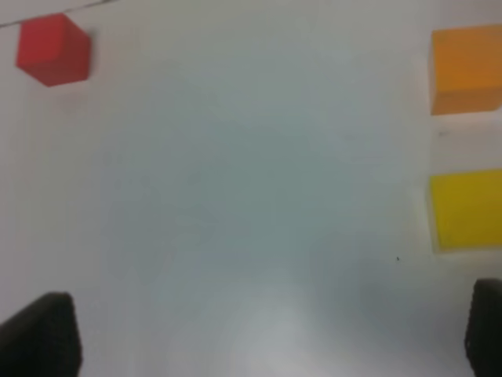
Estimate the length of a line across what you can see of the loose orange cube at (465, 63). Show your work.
True size ≈ 5.2 cm
Opposite edges: (465, 27), (465, 112)
Size in the image = 112 - 27 = 85 px
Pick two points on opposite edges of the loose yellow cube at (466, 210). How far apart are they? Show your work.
True size ≈ 4.2 cm
Opposite edges: (464, 173), (469, 249)
Size in the image = √((469 - 464)² + (249 - 173)²) = 76 px
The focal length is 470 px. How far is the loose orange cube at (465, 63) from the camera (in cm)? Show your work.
Distance = focal length × true size / size in the image = 470 × 5.2 / 85 = 28.8 cm
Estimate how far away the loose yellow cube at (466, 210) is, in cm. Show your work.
Distance = focal length × true size / size in the image = 470 × 4.2 / 76 = 26.0 cm
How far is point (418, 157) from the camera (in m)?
0.311
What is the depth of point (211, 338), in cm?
31.8
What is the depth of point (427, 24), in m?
0.333
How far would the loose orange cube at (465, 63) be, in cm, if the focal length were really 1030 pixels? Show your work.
Distance = focal length × true size / size in the image = 1030 × 5.2 / 85 = 63.0 cm
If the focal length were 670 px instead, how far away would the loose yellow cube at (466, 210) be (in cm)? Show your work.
Distance = focal length × true size / size in the image = 670 × 4.2 / 76 = 37.0 cm
